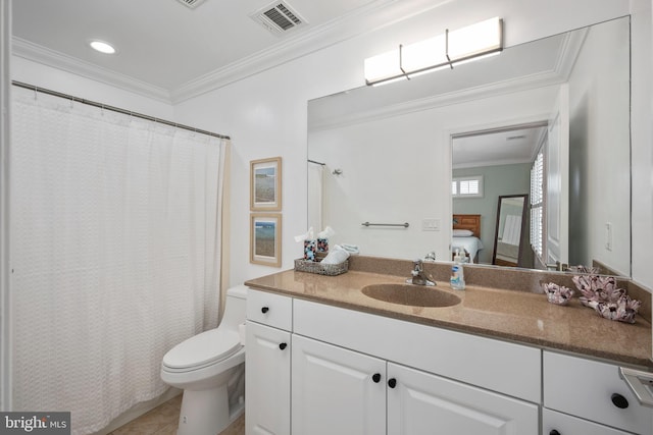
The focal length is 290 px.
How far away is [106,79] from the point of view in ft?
7.68

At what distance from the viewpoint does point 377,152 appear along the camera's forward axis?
1.75 meters

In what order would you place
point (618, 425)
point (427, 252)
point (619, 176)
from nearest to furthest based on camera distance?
point (618, 425) < point (619, 176) < point (427, 252)

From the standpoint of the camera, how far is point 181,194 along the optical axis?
2025mm

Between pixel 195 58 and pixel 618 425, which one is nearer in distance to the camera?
pixel 618 425

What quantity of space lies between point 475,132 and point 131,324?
226 cm

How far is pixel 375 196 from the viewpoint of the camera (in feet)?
5.78

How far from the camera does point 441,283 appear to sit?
4.85ft

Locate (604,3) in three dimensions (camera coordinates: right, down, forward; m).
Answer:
(1.13, -0.87, 1.18)

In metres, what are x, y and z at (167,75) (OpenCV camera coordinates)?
(-1.31, -1.17, 2.39)

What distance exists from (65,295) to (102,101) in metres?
1.65

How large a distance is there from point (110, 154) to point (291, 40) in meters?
1.32

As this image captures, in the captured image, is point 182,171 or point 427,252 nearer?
point 427,252

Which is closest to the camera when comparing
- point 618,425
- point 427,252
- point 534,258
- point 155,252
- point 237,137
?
point 618,425

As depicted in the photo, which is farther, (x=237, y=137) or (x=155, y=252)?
(x=237, y=137)

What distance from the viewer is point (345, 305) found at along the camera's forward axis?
1.18 meters

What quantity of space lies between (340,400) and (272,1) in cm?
199

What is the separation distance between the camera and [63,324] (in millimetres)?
1528

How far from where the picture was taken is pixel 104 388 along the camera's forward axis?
1.66 metres

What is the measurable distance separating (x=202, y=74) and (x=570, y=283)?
9.10 ft

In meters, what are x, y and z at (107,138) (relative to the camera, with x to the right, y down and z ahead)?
(-1.28, -0.46, 1.69)

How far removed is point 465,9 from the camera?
4.66 feet

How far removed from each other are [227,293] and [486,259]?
65.2 inches
